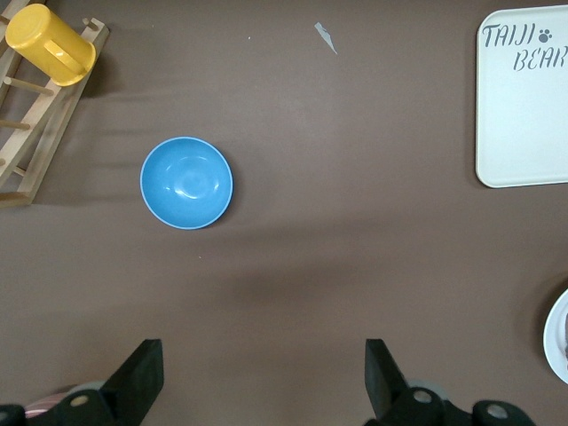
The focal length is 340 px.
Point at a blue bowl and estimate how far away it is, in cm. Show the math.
Position in the image: (186, 177)
Edge pixels: (140, 183), (232, 183)
Apparent size = 232 - 140 = 92 px
Real size ≈ 13.4 cm
Depth = focal length * real size / apparent size = 340 * 13.4 / 92 = 49.5 cm
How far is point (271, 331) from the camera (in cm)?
58.9
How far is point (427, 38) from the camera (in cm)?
51.9
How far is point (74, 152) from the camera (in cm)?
54.0
